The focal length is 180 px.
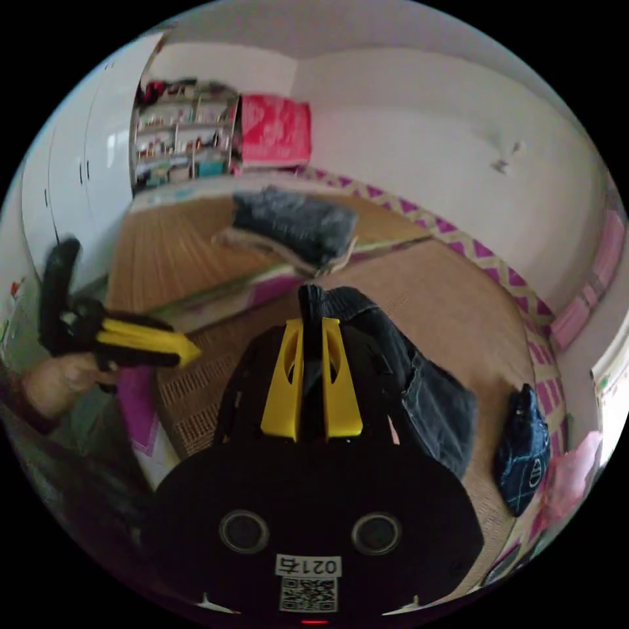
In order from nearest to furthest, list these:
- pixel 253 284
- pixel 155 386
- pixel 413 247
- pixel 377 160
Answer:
pixel 155 386
pixel 253 284
pixel 413 247
pixel 377 160

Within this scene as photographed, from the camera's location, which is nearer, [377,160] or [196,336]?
[196,336]

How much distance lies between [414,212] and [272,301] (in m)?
1.755

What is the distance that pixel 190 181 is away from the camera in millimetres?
1311

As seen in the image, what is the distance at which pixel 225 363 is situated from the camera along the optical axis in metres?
0.275

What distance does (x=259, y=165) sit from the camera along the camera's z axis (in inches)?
65.16

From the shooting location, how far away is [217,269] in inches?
16.51

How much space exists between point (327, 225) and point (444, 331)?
0.447 m

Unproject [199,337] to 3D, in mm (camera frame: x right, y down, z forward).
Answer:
(-207, 31, 294)

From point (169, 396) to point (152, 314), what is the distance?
0.594 ft

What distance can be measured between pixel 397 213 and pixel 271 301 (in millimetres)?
1702

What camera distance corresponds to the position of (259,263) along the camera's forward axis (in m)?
0.462

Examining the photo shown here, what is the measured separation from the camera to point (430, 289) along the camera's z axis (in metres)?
0.620

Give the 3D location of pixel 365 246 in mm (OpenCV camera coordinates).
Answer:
(206, -300, 718)

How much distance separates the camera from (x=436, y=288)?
642mm

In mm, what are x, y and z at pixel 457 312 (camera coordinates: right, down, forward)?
(514, -27, 564)

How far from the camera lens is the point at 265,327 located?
0.341 meters

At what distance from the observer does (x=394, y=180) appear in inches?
55.80

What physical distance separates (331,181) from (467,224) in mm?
1561

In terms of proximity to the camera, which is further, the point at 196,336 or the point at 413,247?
the point at 413,247

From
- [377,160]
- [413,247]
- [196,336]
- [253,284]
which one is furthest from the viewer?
[377,160]

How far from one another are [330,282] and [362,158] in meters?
1.949

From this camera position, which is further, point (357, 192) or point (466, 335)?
point (357, 192)
